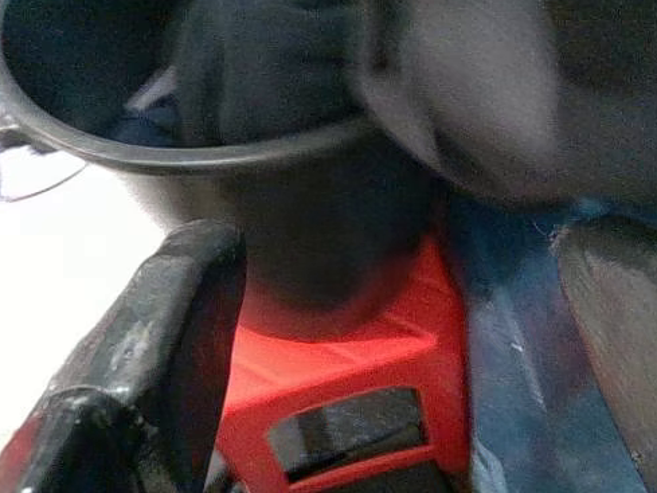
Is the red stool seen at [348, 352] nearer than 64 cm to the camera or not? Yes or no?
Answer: yes
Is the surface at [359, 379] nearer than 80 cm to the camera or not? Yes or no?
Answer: yes
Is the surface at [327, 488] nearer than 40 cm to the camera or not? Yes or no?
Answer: no
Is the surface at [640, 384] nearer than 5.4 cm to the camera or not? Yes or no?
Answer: no
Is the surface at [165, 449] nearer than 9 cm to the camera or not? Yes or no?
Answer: yes
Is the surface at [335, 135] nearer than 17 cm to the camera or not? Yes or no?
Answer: no
